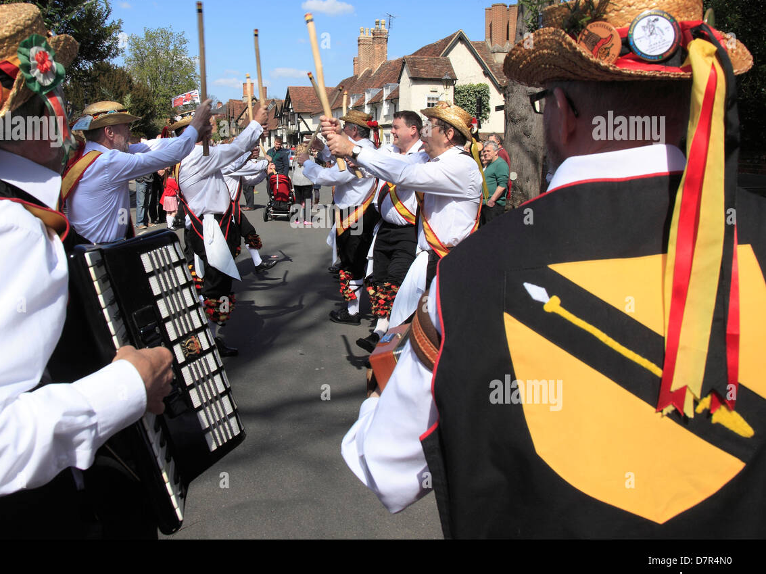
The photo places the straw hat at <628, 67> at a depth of 91.5 centimeters.
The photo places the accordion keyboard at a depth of 129.5 centimeters.
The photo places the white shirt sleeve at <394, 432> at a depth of 95.9 centimeters.
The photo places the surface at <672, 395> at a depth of 83.8 centimeters.
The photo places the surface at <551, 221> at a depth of 88.9 centimeters.
